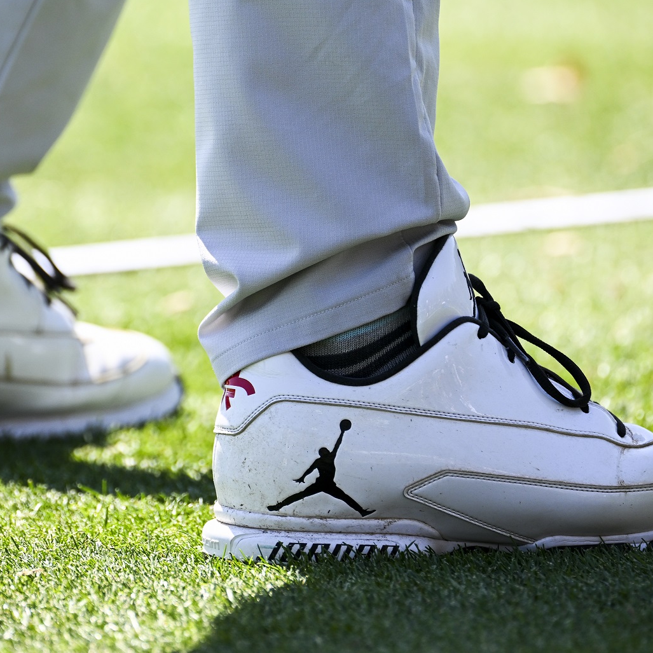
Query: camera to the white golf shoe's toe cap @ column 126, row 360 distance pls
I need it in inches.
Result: 43.5 in
